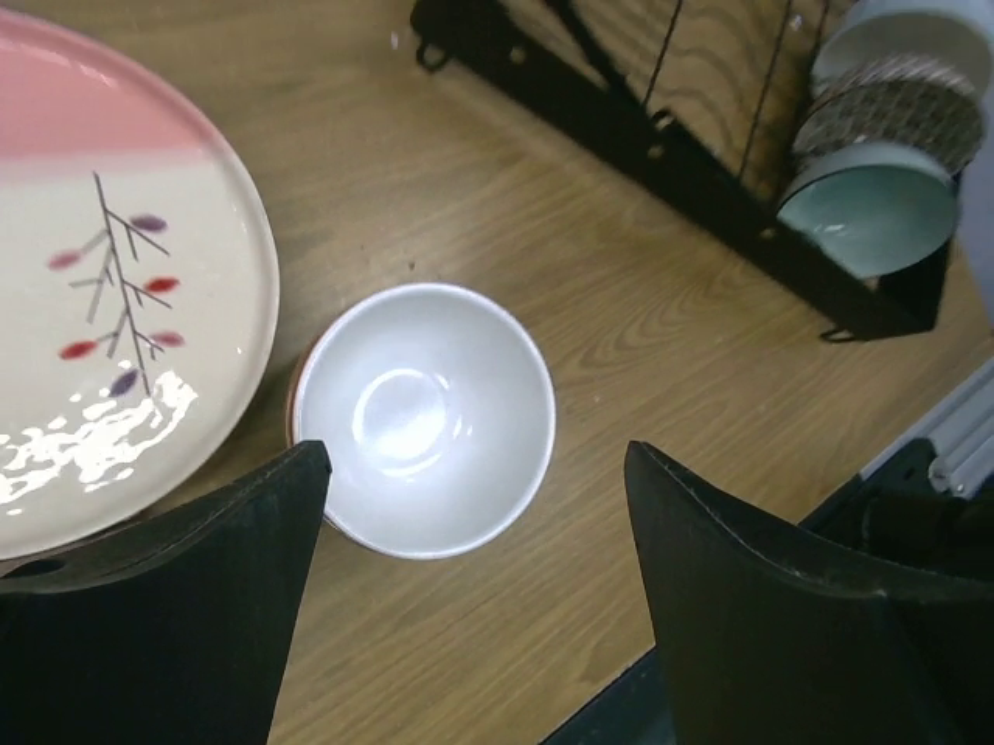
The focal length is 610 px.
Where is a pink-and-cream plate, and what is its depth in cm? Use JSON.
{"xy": [111, 294], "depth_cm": 24.3}
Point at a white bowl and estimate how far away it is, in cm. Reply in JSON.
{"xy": [423, 415], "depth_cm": 30.4}
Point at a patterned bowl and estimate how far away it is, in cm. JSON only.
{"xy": [893, 110], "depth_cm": 38.8}
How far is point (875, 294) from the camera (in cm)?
40.2
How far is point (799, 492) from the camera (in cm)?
46.1
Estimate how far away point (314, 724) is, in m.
0.301
